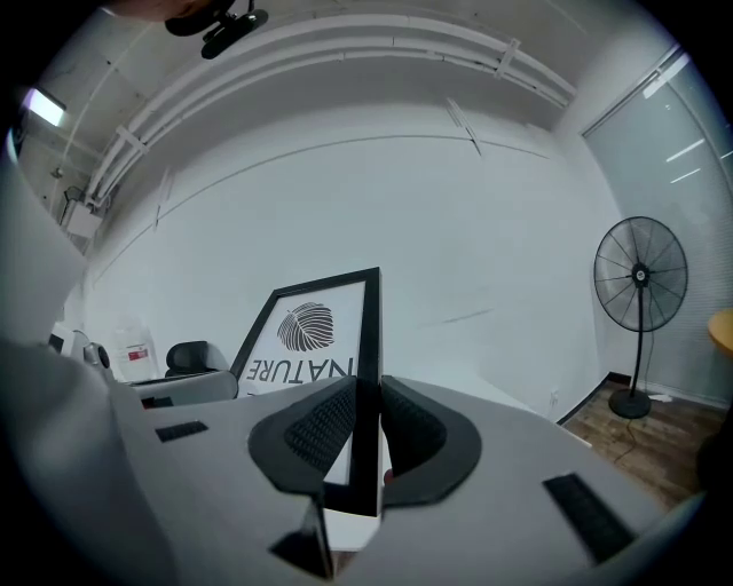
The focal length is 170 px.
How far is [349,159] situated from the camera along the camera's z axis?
843 millimetres

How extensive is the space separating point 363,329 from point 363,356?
0.022 metres

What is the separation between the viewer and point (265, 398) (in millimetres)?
69

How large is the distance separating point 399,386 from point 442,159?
1207mm

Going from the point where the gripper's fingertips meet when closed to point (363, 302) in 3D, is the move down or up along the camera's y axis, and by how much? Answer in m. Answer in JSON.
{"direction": "up", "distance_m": 0.043}

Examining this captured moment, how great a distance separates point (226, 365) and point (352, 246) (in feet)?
3.069

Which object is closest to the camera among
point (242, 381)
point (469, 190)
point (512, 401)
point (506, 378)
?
point (242, 381)

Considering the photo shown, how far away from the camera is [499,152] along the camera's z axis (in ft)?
2.818

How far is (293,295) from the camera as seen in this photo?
18.5cm

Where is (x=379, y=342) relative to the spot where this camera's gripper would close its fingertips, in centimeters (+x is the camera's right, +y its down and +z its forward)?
(1.5, -1.5, 1.8)

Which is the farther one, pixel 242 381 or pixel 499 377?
pixel 499 377

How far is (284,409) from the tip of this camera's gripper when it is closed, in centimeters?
5.3

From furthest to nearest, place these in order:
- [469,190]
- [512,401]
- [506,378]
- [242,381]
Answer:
[469,190] > [506,378] > [512,401] > [242,381]

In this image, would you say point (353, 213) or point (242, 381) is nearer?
point (242, 381)

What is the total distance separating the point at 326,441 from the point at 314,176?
3.541 ft

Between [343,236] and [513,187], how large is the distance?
3.769ft

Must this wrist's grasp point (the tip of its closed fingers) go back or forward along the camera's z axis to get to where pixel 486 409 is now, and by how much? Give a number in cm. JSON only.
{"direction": "back", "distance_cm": 4.8}

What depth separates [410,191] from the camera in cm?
82.1

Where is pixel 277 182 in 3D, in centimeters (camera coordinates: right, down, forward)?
(-52.4, -62.6, 83.4)

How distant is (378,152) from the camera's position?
2.780 ft

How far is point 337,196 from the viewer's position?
820 mm

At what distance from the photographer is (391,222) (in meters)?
0.805

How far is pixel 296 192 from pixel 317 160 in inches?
9.66

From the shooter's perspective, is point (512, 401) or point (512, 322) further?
point (512, 322)

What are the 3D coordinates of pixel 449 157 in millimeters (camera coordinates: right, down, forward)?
(493, -819, 846)

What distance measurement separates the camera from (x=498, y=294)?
0.768 metres

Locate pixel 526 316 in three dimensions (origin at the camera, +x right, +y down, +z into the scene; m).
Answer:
(0.865, 0.140, 0.754)
